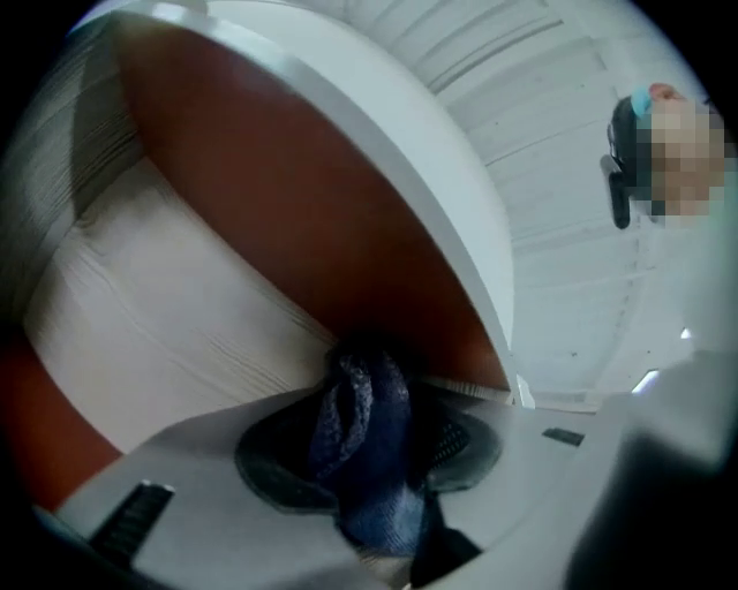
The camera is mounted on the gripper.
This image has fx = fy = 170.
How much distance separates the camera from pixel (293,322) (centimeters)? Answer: About 14.2 centimeters from the camera.
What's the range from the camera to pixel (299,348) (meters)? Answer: 0.143 meters.
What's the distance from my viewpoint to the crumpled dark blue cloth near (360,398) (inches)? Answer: Somewhere near 3.4 inches.
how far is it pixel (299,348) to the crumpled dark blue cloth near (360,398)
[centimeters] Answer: Estimated: 8.0 centimeters.
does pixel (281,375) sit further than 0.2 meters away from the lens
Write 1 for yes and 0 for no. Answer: 0
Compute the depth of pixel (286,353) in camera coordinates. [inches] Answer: Pixel (286,353) sits about 5.3 inches away.
